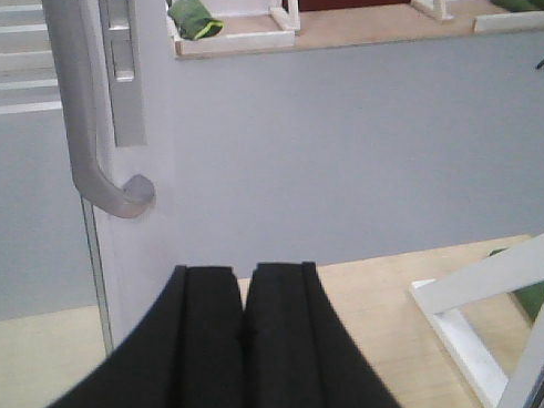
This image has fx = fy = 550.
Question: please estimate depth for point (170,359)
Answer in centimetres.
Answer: Somewhere near 8.4 centimetres.

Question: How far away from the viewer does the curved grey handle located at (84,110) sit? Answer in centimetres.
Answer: Estimated at 38.2 centimetres.

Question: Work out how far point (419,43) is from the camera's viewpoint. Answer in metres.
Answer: Depth: 2.762 metres.

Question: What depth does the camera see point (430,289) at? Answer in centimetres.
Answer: Estimated at 133.0 centimetres.

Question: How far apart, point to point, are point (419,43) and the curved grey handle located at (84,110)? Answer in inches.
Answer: 104.0 inches

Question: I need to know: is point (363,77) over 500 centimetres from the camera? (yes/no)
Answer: no

